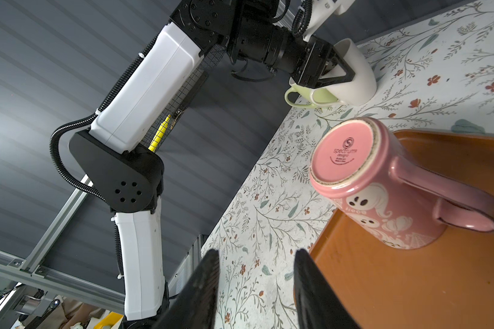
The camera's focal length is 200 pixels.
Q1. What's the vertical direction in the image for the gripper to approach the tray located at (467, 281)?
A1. down

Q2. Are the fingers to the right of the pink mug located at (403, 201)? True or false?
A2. false

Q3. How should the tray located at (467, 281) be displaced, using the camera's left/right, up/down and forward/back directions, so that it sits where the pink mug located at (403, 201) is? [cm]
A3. 4.9 centimetres to the left, 6.1 centimetres up, 0.5 centimetres forward

